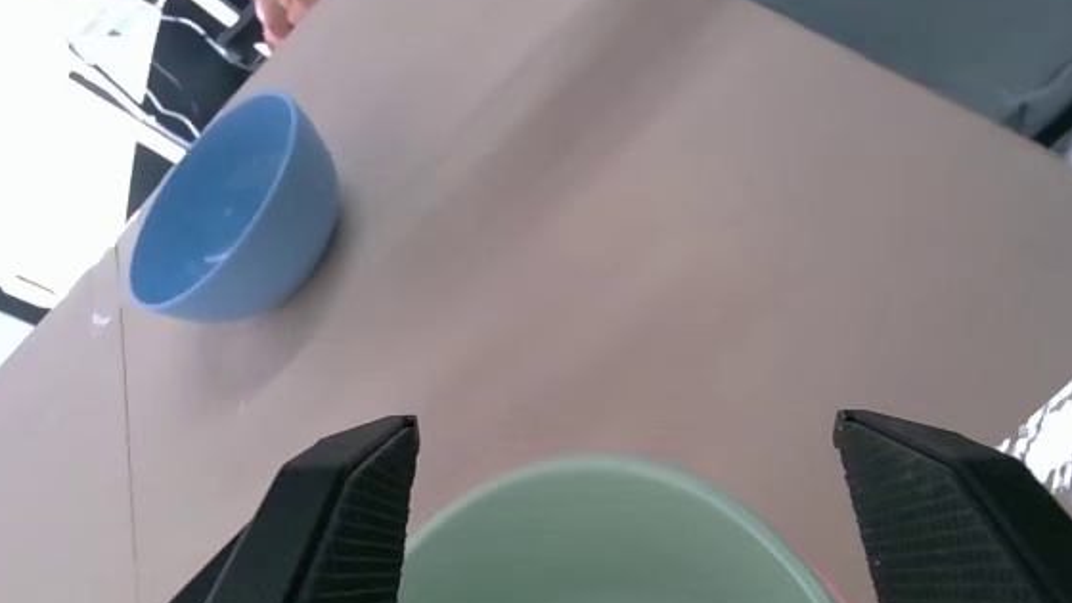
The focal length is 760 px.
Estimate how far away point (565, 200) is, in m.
0.311
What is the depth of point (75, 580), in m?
0.418
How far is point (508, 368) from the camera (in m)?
0.287
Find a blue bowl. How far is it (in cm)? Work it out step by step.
Location: (259, 253)
Edge pixels: (168, 312), (315, 131)
Size in pixels = √((315 − 168)² + (312 − 131)²) = 233 px
Physical size ≈ 11.6 cm
Depth = focal length × physical size / size in pixels = 760 × 11.6 / 233 = 37.8 cm
